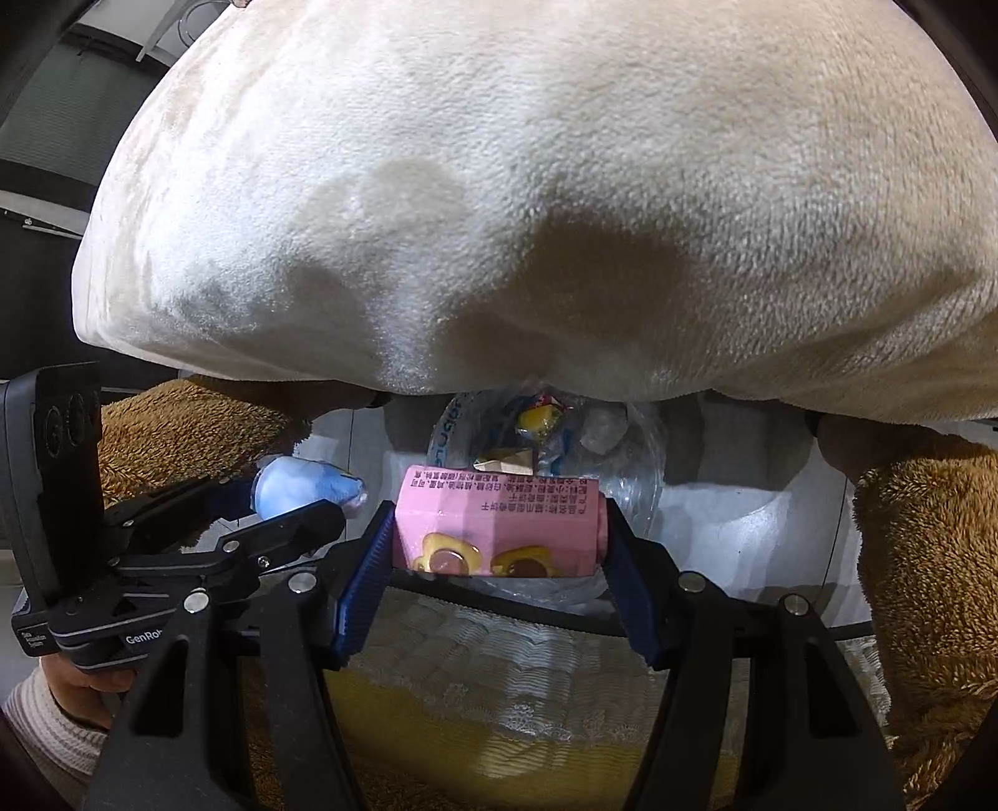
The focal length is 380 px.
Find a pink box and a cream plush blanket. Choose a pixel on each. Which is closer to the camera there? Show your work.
Pink box: at (459, 522), depth: about 10.2 cm
Cream plush blanket: at (600, 198), depth: about 5.4 cm
Compare the depths: 5.4 < 10.2
Answer: cream plush blanket
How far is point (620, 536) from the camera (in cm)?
9.4
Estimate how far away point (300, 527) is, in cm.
12.6
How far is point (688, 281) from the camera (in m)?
0.064
